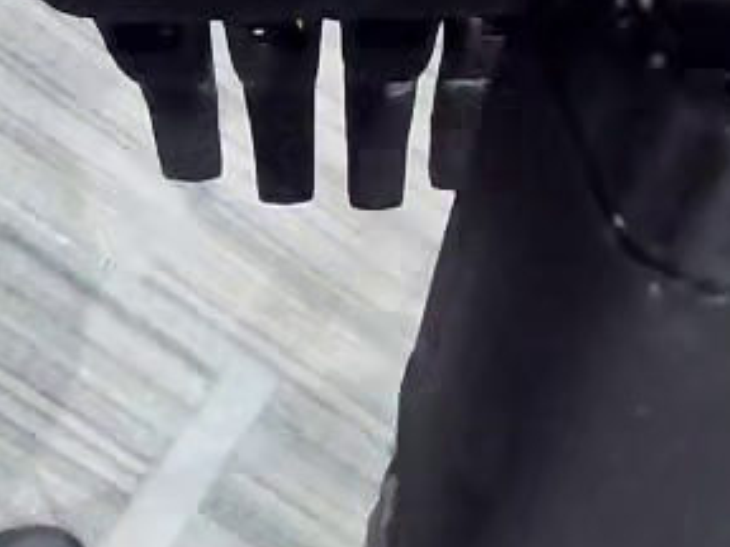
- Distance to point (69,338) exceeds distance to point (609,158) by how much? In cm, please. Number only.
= 55
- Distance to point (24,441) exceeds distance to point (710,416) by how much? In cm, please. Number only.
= 53
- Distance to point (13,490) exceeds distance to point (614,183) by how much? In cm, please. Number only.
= 52
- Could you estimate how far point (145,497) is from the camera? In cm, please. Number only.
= 59
